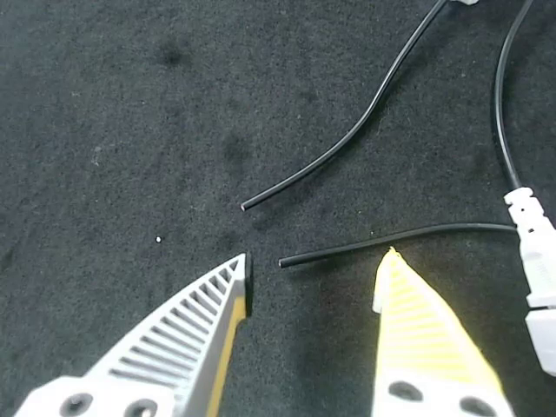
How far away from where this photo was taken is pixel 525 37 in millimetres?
170

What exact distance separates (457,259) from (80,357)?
0.153 metres

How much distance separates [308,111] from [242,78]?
37 mm

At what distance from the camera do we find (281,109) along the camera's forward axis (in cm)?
17.9

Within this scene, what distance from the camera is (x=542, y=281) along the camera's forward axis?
0.126 m

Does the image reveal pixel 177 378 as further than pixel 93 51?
No

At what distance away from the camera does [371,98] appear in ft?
0.567

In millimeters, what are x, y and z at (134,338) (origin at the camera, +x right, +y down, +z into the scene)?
(-31, 31, 90)

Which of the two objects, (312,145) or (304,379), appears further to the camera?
(312,145)

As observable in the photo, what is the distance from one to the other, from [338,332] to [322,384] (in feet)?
0.062

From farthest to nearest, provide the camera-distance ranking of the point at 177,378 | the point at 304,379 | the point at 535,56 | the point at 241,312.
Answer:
the point at 535,56 → the point at 304,379 → the point at 241,312 → the point at 177,378

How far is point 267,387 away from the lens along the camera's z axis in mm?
146

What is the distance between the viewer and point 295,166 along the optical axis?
170 mm

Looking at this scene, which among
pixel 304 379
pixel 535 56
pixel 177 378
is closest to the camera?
pixel 177 378

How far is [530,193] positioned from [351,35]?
0.103 metres

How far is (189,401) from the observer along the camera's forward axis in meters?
0.076

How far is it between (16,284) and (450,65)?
0.695ft

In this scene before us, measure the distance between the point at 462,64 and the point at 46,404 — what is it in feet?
0.607

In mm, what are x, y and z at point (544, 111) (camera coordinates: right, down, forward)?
(111, -37, 159)

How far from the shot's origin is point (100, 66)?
203 mm

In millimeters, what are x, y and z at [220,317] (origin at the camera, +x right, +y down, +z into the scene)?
(-12, 28, 99)

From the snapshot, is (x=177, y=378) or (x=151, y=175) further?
(x=151, y=175)

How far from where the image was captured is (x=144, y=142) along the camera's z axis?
185mm
